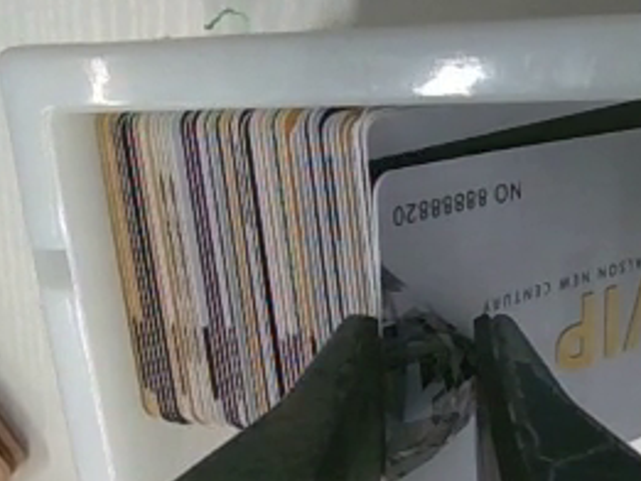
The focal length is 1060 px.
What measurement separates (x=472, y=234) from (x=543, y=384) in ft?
0.10

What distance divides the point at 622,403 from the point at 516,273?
0.03 meters

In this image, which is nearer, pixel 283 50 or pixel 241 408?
pixel 283 50

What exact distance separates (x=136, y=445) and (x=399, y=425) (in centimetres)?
6.7

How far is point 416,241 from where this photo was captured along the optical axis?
0.14 m

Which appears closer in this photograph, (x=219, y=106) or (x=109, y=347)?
(x=219, y=106)

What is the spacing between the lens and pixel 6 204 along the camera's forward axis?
282 mm

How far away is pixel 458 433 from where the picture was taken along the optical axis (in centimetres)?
14.6

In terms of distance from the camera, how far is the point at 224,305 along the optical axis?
0.541 ft

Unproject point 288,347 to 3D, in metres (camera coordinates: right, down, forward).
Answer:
(-0.004, 0.016, 0.160)

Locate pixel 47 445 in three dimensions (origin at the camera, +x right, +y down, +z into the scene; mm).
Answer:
(-73, 56, 302)

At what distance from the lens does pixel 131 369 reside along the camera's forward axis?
184mm

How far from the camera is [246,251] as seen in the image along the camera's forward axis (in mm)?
156

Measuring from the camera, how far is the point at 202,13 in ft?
0.79

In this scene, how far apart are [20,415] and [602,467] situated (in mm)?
241

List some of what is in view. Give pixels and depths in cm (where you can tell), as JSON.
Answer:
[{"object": "credit cards", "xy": [224, 266], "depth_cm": 16.1}, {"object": "clear tray", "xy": [421, 65]}]

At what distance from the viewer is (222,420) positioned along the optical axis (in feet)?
0.58
